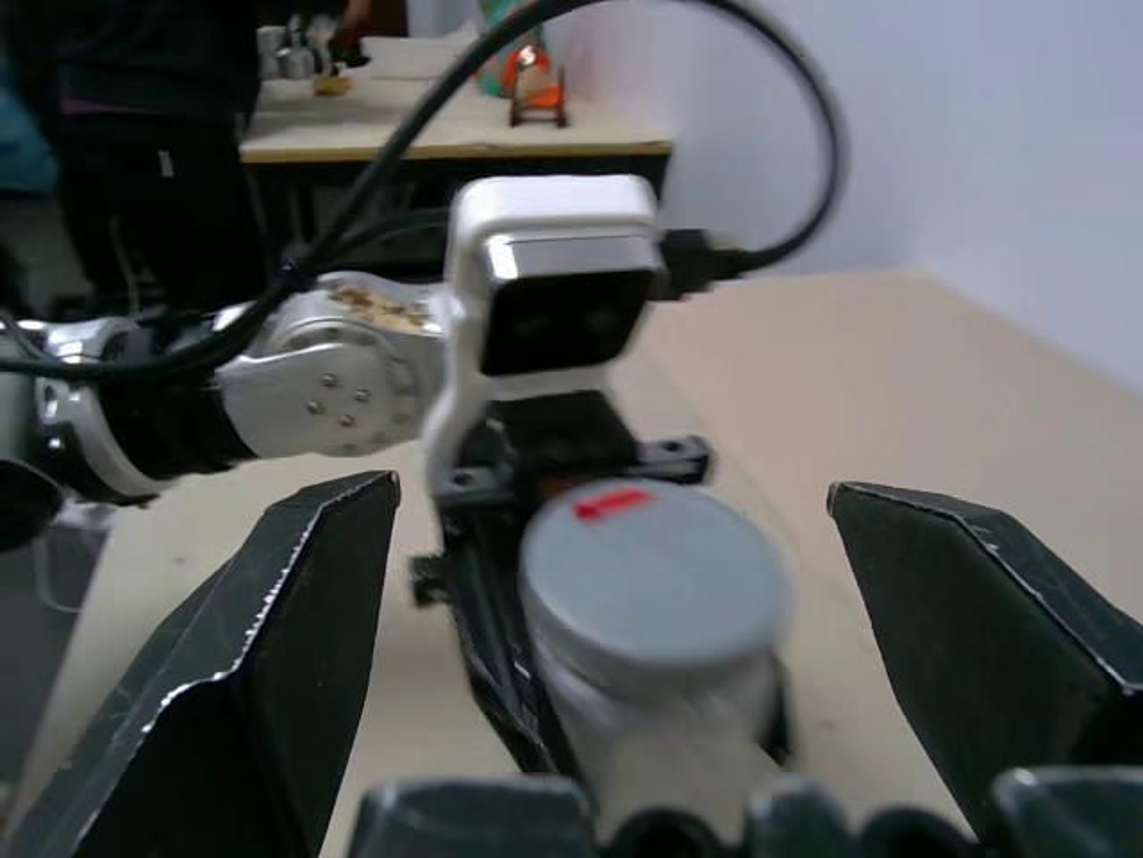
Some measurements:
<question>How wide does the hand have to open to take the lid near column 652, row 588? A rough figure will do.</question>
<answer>43 mm</answer>
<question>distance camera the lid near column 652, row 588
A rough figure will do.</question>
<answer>115 mm</answer>
